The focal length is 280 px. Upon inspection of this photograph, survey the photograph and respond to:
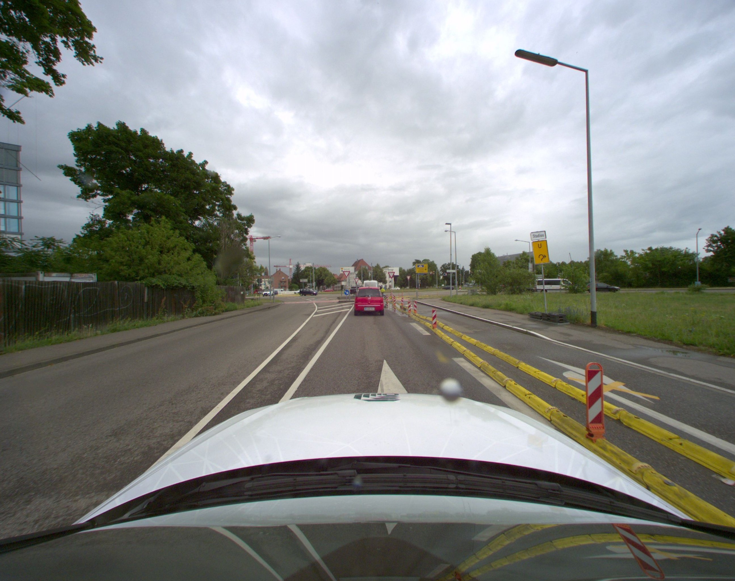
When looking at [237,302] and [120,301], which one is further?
[237,302]

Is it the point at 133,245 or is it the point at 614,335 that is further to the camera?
the point at 133,245

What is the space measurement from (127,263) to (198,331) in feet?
35.3

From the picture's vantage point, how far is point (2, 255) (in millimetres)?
22035

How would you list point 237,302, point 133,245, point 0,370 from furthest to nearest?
1. point 237,302
2. point 133,245
3. point 0,370

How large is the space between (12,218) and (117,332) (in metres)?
68.7

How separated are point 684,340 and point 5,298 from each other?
17.9 metres

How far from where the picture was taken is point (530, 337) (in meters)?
7.94

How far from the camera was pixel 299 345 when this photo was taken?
744 cm

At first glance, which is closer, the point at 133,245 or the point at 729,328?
the point at 729,328

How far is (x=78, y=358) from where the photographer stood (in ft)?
23.9

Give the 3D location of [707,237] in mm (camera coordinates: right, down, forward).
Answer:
(57889, -8789, 47475)

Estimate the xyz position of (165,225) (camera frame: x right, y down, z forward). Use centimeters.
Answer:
(-1372, -411, 1821)

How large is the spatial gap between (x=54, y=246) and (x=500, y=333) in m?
35.2

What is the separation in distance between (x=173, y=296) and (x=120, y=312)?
157 inches

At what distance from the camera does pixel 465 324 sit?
35.5ft

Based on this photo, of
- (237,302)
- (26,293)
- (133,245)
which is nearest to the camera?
(26,293)

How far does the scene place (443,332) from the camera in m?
8.68

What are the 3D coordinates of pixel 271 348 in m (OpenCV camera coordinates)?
(-2.68, 1.55, 7.27)

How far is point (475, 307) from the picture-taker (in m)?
17.5

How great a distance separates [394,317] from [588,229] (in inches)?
332

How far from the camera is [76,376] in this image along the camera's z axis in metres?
5.48

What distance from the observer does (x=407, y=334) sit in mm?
9001
